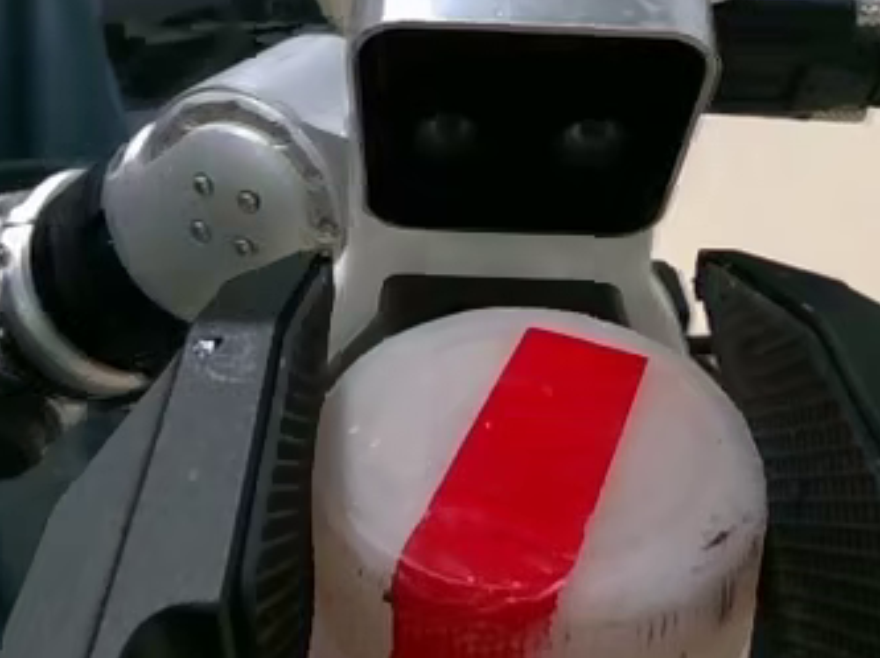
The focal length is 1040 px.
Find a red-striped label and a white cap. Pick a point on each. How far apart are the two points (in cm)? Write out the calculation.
Red-striped label: pixel (492, 548), depth ≈ 7.4 cm
White cap: pixel (540, 490), depth ≈ 7.9 cm
Gap across the image ≈ 0.5 cm
Depth gap = 7.9 - 7.4 = 0.5 cm
Straight-line distance = √(gap across the image² + depth gap²) = √(0.5² + 0.5²) = 0.7 cm
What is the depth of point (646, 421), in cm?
8.5
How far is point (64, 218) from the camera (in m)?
0.273
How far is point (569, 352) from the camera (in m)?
0.091
